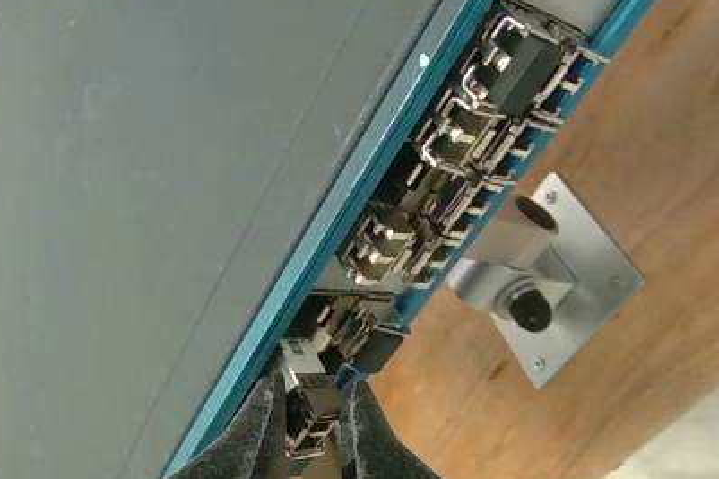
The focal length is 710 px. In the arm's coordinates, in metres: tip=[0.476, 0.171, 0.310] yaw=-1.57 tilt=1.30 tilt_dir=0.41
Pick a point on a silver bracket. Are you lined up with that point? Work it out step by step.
Silver bracket: at (563, 255)
Going straight down, the gripper lands at: (324, 393)
Offset right in the picture ≈ -0.142 m, after correcting for the viewing angle (in raw pixels, the point is right of the landing spot)
Offset up in the picture ≈ 0.106 m
Picture right, in the arm's axes = (cos(yaw), sin(yaw)) = (cos(-1.57), sin(-1.57)) = (0.001, -1.000)
Picture up, in the arm's axes = (-sin(yaw), cos(yaw)) = (1.000, 0.001)
Move = offset right × picture right + offset up × picture up = -0.142 × (0.001, -1.000) + 0.106 × (1.000, 0.001) = (0.106, 0.142) m
Goal = tip + move = (0.476, 0.171) + (0.106, 0.142) = (0.582, 0.313) m
Length of the move = √(0.106² + 0.142²) = 0.177 m
Lined up (within 0.02 m)? 0.177 ≥ 0.02, so no
